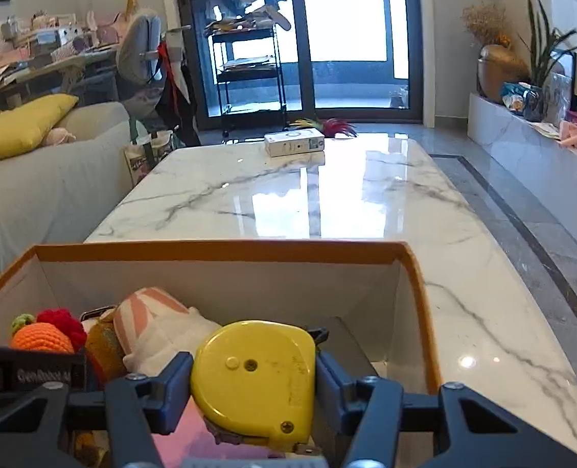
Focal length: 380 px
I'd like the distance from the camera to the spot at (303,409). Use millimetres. 99 mm
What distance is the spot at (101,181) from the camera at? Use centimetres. 122.5 cm
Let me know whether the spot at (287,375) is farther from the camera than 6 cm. Yes
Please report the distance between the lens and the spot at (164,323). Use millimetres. 235 mm
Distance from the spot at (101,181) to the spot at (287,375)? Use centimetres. 131.9 cm
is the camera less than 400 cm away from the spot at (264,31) Yes
